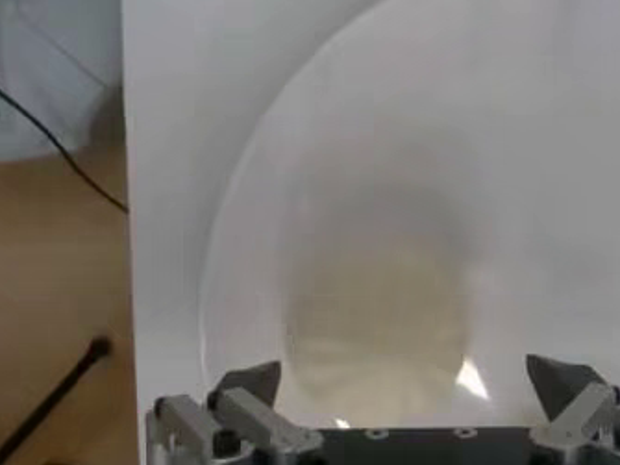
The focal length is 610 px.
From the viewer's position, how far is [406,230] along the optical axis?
0.873 feet

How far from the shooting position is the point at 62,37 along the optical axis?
781 mm

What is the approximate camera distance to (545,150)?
25.5 cm

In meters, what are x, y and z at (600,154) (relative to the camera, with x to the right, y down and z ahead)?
(0.127, -0.034, 0.254)

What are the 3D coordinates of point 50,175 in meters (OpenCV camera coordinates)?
(-0.413, -0.093, 1.031)

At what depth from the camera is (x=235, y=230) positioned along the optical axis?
10.13 inches

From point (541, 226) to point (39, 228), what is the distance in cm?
94.9

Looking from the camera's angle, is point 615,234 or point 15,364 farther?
point 15,364

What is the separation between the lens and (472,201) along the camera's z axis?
10.32 inches

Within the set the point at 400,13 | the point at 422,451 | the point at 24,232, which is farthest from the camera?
the point at 24,232

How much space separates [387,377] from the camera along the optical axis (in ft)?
0.905

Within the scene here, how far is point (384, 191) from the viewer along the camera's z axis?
0.262m

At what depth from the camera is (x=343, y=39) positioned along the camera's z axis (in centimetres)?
24.3

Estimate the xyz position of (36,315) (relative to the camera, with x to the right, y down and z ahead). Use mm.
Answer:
(-448, 138, 1062)

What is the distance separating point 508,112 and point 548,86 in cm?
2.0

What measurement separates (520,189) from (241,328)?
0.136 meters

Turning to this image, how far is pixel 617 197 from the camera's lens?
0.842ft

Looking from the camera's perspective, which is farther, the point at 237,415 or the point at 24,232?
the point at 24,232

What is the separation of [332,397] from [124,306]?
0.829m

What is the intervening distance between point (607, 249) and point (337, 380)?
0.136 m

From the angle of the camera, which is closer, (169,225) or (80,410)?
(169,225)

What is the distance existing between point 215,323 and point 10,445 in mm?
752

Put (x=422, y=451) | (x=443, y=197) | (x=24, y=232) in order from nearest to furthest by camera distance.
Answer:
(x=422, y=451)
(x=443, y=197)
(x=24, y=232)
